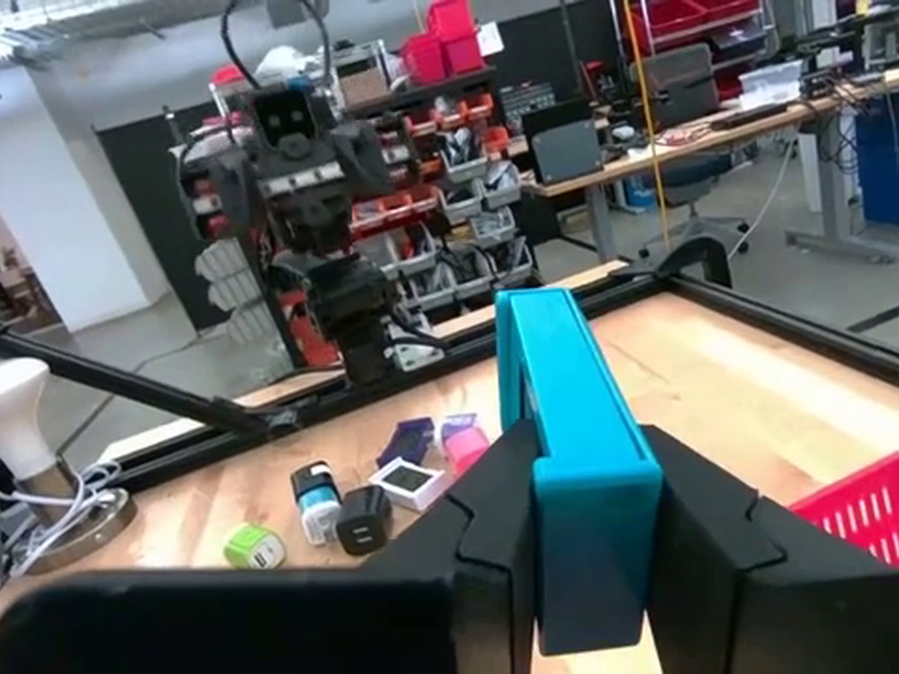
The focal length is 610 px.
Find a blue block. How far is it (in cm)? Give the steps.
Location: (566, 459)
Edge pixels: (533, 474), (651, 452)
Size in the image = √((651 - 533)² + (474 - 452)²) = 120 px
Physical size ≈ 1.6 cm
Distance = focal length · physical size / size in the image = 610 · 1.6 / 120 = 8.1 cm
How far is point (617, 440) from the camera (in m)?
0.085
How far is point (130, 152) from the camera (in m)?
4.228
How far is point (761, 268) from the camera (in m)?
3.049
